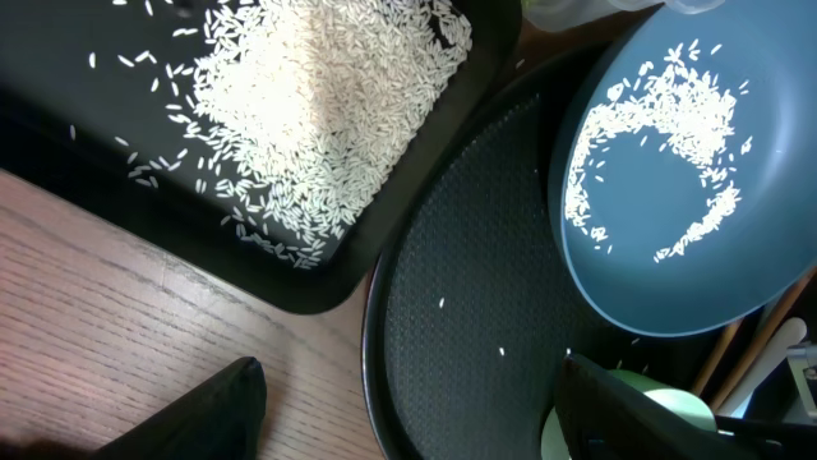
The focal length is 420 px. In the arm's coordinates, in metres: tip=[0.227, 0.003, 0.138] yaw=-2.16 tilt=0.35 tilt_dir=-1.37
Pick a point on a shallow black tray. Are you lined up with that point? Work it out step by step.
Shallow black tray: at (77, 166)
Spot straight below the gripper: (344, 239)
Gap right in the image ≈ -0.124 m
Gap up in the image ≈ 0.041 m
Image right, in the arm's axes = (cos(yaw), sin(yaw)) = (cos(-2.16), sin(-2.16)) = (-0.556, -0.831)
Image up, in the arm's axes = (-sin(yaw), cos(yaw)) = (0.831, -0.556)
Move = gap right × image right + gap up × image up = -0.124 × (-0.556, -0.831) + 0.041 × (0.831, -0.556) = (0.103, 0.080) m
Goal = tip + move = (0.227, 0.003) + (0.103, 0.080) = (0.330, 0.083) m
Distance to move = √(0.103² + 0.080²) = 0.130 m
Lined up (within 0.02 m)? 0.130 ≥ 0.02, so no
